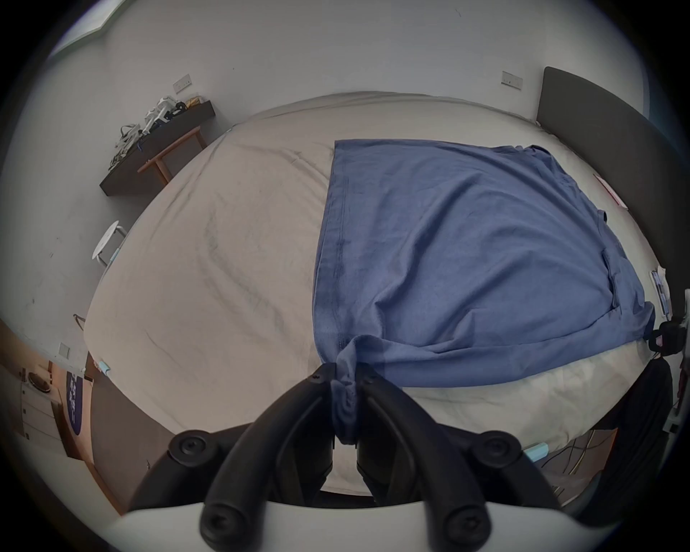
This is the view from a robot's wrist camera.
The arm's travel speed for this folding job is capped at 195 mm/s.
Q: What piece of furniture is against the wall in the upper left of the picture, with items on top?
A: A dark desk or table
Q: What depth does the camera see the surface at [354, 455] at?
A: 12.2 cm
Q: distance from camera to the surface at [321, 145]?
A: 41.9 cm
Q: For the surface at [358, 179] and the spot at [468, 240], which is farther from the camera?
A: the surface at [358, 179]
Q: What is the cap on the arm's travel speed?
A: 195 mm/s
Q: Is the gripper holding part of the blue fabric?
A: Yes, it is.
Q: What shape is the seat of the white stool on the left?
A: The seat of the white stool is round.
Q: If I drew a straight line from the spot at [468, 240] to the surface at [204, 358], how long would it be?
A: 33.3 cm
